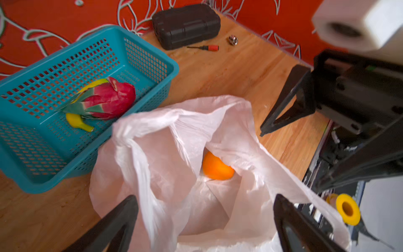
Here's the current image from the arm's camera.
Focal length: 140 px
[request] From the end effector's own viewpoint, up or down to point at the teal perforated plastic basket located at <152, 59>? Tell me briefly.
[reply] Needs to go up.
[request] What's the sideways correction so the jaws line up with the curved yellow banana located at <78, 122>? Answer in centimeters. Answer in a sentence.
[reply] I'd say 30.8 centimetres left.
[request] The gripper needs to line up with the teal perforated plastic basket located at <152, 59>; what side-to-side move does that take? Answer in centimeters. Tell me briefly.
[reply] Best guess: 13.9 centimetres left.
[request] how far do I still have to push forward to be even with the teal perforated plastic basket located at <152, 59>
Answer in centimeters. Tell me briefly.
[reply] Approx. 36.2 centimetres.
